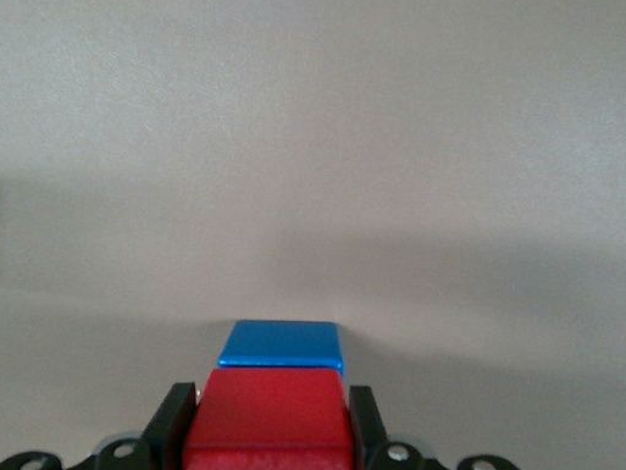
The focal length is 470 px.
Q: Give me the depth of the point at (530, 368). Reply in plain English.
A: In camera coordinates, the point at (530, 368) has a depth of 233 millimetres.
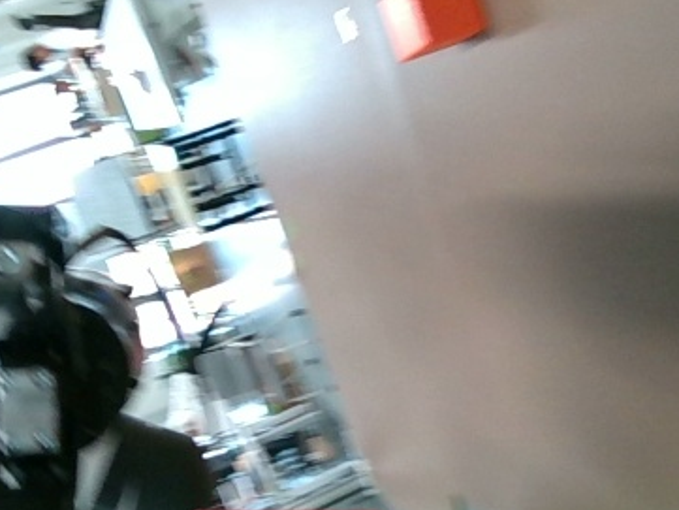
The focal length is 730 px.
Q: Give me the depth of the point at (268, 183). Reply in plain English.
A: In camera coordinates, the point at (268, 183) has a depth of 1344 millimetres.
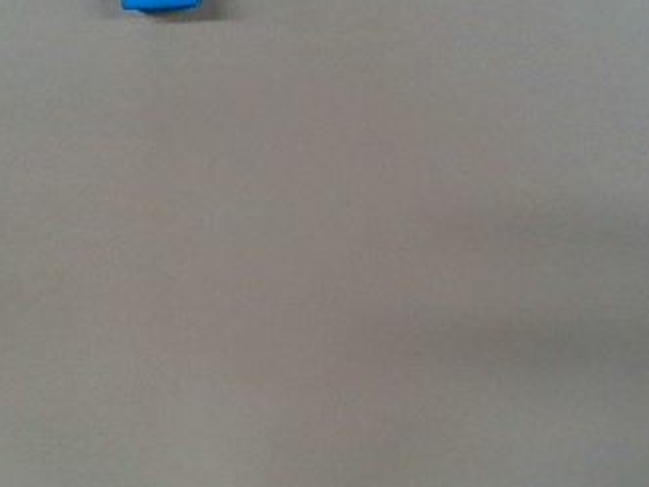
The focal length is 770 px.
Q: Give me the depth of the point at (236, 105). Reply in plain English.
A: In camera coordinates, the point at (236, 105) has a depth of 570 millimetres.
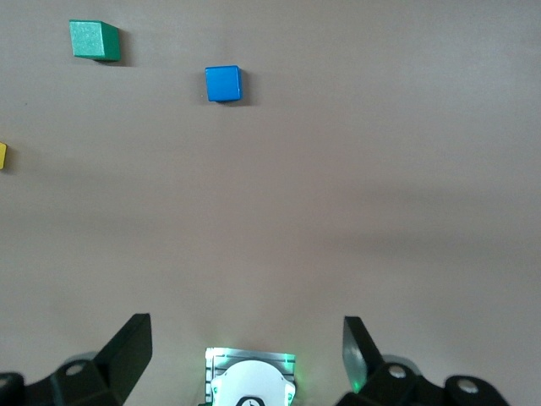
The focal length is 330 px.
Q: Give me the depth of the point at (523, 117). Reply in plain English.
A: In camera coordinates, the point at (523, 117) has a depth of 547 millimetres.
